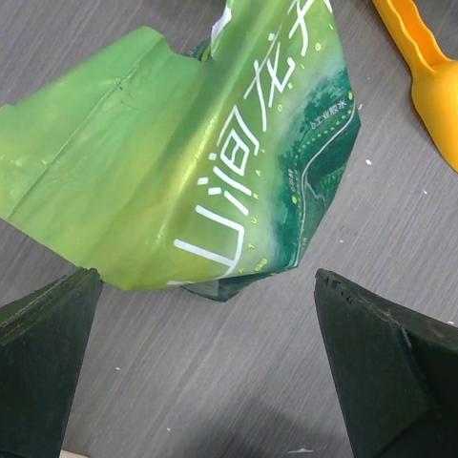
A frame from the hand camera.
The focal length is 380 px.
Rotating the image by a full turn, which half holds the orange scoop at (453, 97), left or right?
right
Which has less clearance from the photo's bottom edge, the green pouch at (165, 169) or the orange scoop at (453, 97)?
the green pouch
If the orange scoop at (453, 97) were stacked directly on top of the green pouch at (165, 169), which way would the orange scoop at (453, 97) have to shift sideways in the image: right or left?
left
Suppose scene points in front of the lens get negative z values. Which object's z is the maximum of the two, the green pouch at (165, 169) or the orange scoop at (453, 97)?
the green pouch
